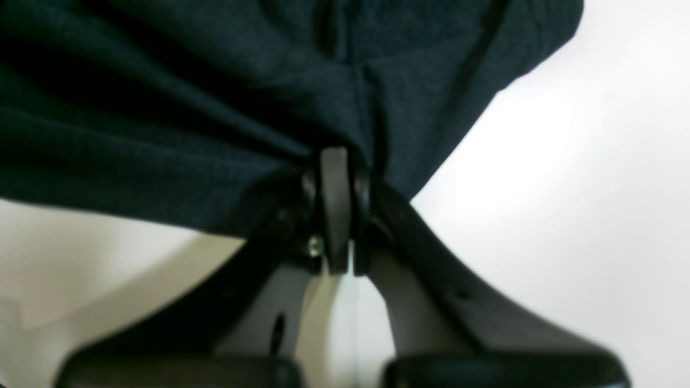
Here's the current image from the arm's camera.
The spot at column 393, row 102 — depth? 10.7 cm
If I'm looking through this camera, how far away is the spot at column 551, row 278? 12.2 cm
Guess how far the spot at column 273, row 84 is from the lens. 10.0 cm
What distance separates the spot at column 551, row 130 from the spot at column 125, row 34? 16.1 cm
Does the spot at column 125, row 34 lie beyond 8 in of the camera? Nope
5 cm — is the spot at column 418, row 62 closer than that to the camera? Nope
